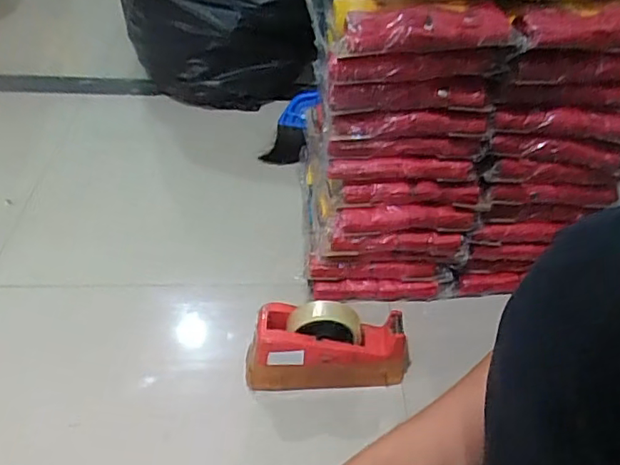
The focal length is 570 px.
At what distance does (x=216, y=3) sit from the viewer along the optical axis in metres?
1.087

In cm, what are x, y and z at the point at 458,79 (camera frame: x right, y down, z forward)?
(17.1, -17.6, 65.1)

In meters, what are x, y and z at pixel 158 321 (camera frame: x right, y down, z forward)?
(-0.213, 0.126, 0.823)

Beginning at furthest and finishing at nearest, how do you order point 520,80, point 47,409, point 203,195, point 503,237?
1. point 203,195
2. point 503,237
3. point 47,409
4. point 520,80

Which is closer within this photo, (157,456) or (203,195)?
(157,456)

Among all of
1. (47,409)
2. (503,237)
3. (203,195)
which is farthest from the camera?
(203,195)

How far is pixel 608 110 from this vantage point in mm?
683

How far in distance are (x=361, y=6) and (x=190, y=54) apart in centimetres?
61.3

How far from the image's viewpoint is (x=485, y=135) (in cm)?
70.6

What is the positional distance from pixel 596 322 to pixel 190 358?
0.586 metres

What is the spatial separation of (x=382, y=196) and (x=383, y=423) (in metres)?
0.295

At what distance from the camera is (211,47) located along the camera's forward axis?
1149 millimetres

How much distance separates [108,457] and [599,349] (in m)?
0.576

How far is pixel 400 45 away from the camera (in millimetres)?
604

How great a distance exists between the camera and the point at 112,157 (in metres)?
1.198

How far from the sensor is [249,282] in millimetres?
903

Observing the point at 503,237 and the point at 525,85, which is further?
the point at 503,237

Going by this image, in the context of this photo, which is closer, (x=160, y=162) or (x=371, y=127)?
(x=371, y=127)

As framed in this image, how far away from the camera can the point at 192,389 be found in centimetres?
75.2

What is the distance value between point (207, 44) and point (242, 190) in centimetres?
31.5

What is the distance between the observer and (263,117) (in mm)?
1264

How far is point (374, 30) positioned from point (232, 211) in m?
0.554

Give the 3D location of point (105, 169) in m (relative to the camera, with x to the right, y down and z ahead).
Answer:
(-0.415, -0.128, 1.189)
